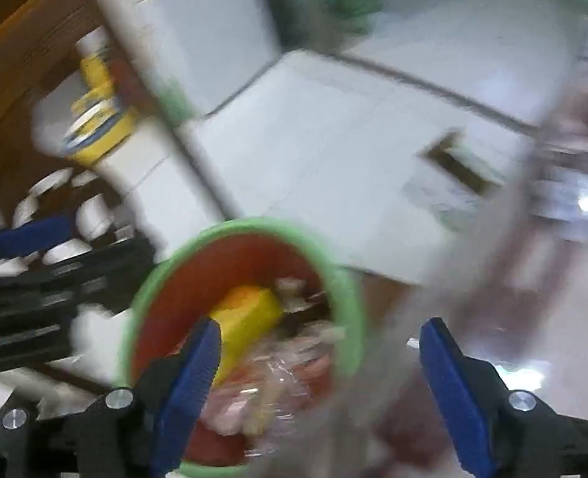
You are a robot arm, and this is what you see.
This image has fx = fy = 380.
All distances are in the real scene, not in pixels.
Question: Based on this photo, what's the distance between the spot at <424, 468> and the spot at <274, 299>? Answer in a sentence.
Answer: Measured point to point, the spot at <424, 468> and the spot at <274, 299> are 10.6 inches apart.

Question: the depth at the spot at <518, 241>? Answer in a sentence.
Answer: The spot at <518, 241> lies at roughly 8.7 inches from the camera.

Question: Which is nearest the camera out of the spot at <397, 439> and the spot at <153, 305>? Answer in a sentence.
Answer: Between the spot at <397, 439> and the spot at <153, 305>, the one closer to the camera is the spot at <397, 439>.

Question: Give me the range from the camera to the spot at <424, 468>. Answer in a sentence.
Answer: Looking through the camera, the spot at <424, 468> is about 6.7 inches away.

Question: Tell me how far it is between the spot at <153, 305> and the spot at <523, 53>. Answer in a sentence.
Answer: The distance of the spot at <153, 305> from the spot at <523, 53> is about 69.3 inches.

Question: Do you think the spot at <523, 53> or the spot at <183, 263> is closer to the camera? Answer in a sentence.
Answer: Weighing the spot at <523, 53> against the spot at <183, 263> for camera distance, the nearer is the spot at <183, 263>.

